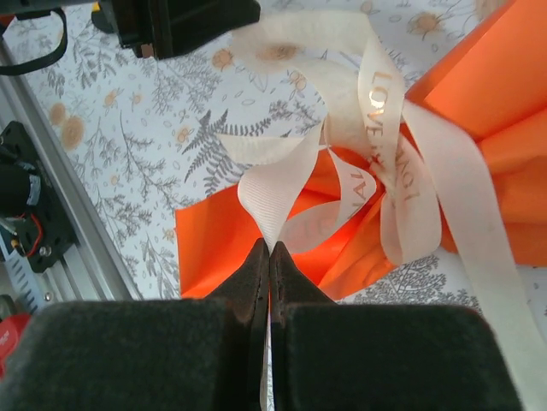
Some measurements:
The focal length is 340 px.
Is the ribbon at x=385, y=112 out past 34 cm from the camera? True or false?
false
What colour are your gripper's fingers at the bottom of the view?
Black or very dark grey
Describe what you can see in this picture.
Your dark gripper fingers are over a loosely looped pale ribbon with lettering and some bright orange material, all on a plant-patterned surface with some equipment at the left edge.
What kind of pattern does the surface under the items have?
It has a botanical print of flowers, ferns and leafy sprigs on a pale background.
